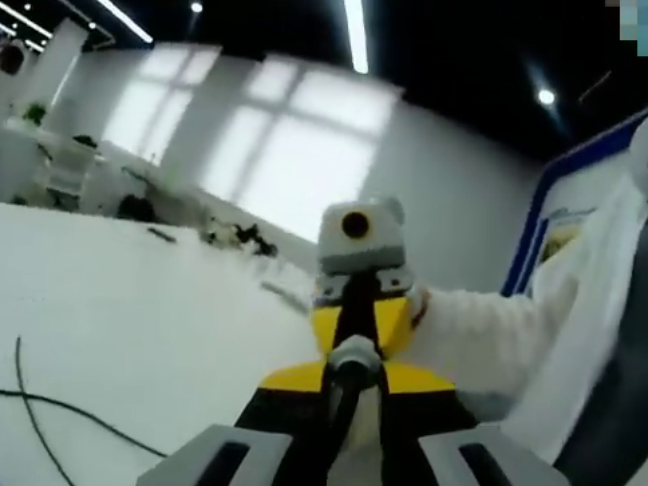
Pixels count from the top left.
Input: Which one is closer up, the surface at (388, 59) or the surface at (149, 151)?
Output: The surface at (388, 59)
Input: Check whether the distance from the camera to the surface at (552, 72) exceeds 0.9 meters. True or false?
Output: True
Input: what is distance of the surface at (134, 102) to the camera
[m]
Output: Approx. 2.89 meters
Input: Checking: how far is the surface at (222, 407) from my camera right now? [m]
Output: Approx. 0.44 meters
